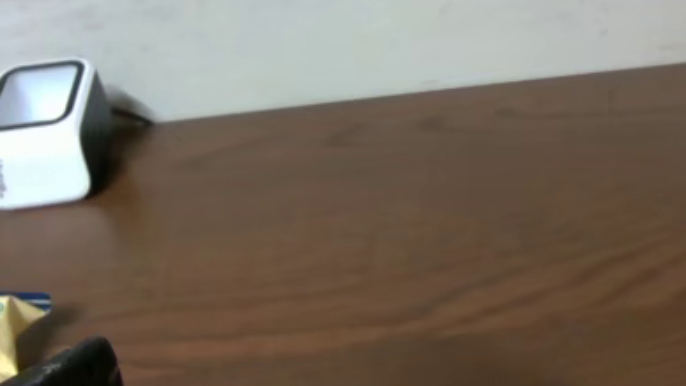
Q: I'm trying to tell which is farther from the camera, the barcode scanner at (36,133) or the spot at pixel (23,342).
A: the barcode scanner at (36,133)
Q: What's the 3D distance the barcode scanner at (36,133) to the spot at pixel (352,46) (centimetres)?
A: 28.4 cm
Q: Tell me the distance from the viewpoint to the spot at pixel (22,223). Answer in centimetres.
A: 47.9 cm
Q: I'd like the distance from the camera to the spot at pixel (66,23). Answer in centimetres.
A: 56.1 cm
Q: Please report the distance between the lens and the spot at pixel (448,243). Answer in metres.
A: 0.384 m
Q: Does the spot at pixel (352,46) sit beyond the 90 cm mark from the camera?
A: no
